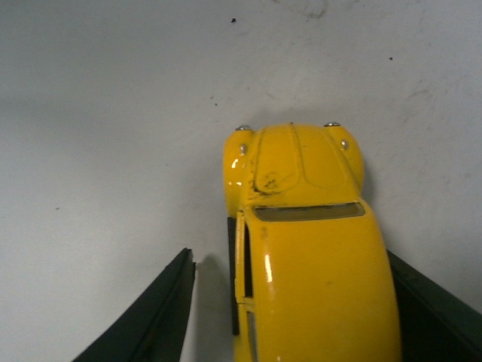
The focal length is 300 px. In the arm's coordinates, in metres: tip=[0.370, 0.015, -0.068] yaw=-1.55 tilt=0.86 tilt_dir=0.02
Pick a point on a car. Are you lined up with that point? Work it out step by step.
Car: at (313, 299)
Going straight down, the gripper lands at: (264, 251)
Offset right in the picture ≈ 0.009 m
Offset up in the picture ≈ -0.013 m
Picture right, in the arm's axes = (cos(yaw), sin(yaw)) = (cos(-1.55), sin(-1.55)) = (0.021, -1.000)
Picture up, in the arm's axes = (-sin(yaw), cos(yaw)) = (1.000, 0.021)
Move = offset right × picture right + offset up × picture up = 0.009 × (0.021, -1.000) + (-0.013) × (1.000, 0.021) = (-0.013, -0.009) m
Goal = tip + move = (0.370, 0.015) + (-0.013, -0.009) = (0.357, 0.006) m
Length of the move = √((-0.013)² + (-0.009)²) = 0.016 m
Lined up (within 0.02 m)? 0.016 < 0.02, so yes
